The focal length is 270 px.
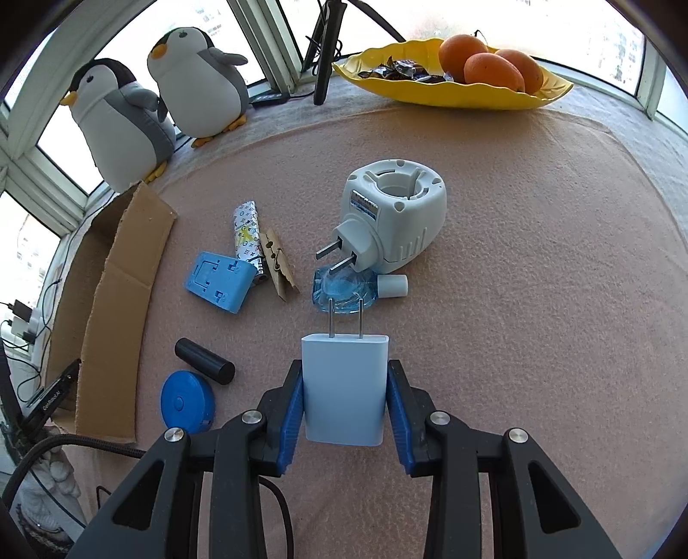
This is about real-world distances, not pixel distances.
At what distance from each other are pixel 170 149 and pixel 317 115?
0.273 m

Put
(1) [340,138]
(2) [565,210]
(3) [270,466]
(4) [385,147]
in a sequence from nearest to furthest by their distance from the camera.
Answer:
(3) [270,466] < (2) [565,210] < (4) [385,147] < (1) [340,138]

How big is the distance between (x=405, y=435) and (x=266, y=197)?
0.723ft

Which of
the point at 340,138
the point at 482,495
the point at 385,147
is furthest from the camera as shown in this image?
the point at 340,138

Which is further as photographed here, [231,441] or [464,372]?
[464,372]

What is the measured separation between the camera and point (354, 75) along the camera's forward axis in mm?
224

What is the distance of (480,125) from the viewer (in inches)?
8.06

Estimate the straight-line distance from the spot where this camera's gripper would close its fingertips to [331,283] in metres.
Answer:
0.054

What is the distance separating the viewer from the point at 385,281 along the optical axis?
15.0cm

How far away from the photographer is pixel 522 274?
143 mm

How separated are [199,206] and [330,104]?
209 mm

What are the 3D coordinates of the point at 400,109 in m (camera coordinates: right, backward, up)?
(0.062, -0.238, 0.214)

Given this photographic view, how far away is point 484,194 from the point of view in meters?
0.172

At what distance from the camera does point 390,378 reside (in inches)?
4.04

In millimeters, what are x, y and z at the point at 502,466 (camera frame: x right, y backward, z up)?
(46, -57, -49)

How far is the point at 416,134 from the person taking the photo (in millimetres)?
214

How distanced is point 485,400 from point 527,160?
21.0cm

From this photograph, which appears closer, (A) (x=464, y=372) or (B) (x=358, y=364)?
(B) (x=358, y=364)

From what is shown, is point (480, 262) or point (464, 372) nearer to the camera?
point (464, 372)

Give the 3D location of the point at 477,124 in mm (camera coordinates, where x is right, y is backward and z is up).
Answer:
(137, -206, 182)

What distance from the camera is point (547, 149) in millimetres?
176

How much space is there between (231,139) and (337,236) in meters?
0.299

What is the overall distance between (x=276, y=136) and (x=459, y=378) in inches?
12.17

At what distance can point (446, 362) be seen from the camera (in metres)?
0.137

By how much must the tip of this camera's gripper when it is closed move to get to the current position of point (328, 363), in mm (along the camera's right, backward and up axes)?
(-8, 27, 12)

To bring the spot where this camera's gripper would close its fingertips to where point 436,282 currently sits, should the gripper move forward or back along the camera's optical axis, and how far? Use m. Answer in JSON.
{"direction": "forward", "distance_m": 0.026}

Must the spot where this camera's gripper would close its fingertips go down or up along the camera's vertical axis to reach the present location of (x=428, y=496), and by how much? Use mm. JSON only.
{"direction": "down", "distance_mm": 69}
